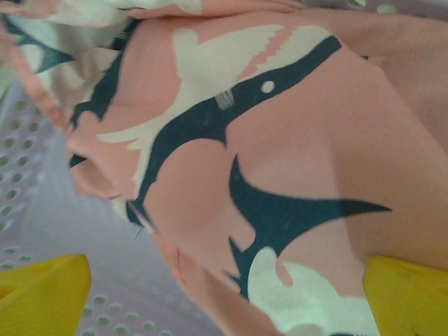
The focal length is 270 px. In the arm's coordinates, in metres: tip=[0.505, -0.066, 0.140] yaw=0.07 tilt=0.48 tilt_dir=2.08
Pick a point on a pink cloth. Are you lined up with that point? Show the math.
Pink cloth: at (280, 140)
Going straight down, the gripper lands at: (237, 250)
Gap right in the image: about 0.017 m
Gap up in the image: about 0.044 m
Image right, in the arm's axes = (cos(yaw), sin(yaw)) = (cos(0.07), sin(0.07)) = (0.998, 0.070)
Image up, in the arm's axes = (-sin(yaw), cos(yaw)) = (-0.070, 0.998)
Move = gap right * image right + gap up * image up = 0.017 * (0.998, 0.070) + 0.044 * (-0.070, 0.998) = (0.014, 0.045) m
Target = tip + move = (0.505, -0.066) + (0.014, 0.045) = (0.519, -0.021) m
Length of the move = sqrt(0.014^2 + 0.045^2) = 0.047 m
Lined up (within 0.02 m)? 0.047 >= 0.02, so no
